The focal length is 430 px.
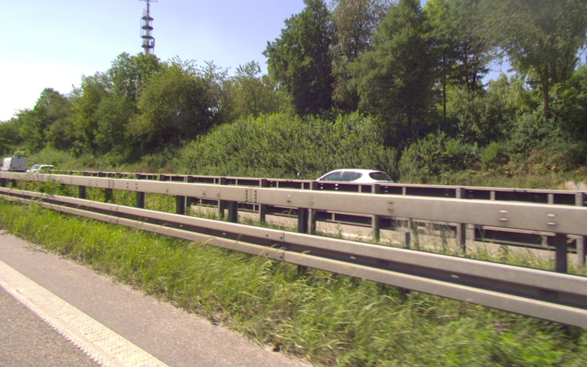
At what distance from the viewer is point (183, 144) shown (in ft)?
189

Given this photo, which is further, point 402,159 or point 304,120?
point 304,120

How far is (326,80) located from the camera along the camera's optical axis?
40148 mm

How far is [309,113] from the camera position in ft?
134

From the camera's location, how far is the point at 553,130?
82.5ft

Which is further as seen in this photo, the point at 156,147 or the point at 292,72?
the point at 156,147

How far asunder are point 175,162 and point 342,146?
2569 centimetres

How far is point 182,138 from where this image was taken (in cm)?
6485

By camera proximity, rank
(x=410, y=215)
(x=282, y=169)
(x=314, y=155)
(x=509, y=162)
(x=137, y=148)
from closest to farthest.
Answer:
(x=410, y=215) < (x=509, y=162) < (x=314, y=155) < (x=282, y=169) < (x=137, y=148)

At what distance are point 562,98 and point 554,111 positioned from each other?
4.02 ft

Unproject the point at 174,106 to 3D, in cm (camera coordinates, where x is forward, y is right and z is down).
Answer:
(5640, -1516, -964)

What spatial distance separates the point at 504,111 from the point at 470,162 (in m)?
5.99

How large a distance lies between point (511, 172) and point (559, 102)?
5.97 metres

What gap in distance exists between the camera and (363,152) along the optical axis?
31.2 m

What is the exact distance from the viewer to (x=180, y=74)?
58084mm

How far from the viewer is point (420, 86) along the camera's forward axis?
103 feet

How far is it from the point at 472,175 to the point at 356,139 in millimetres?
9767

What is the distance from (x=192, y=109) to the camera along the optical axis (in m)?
60.4

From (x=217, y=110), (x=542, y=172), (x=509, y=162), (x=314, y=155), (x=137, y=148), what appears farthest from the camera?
(x=137, y=148)

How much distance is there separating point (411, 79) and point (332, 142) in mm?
8194

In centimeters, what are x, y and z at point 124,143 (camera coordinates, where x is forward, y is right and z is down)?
(6747, -2536, -589)

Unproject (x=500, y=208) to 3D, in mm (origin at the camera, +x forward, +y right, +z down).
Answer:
(3100, 1532, 183)

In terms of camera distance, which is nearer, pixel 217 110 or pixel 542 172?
pixel 542 172
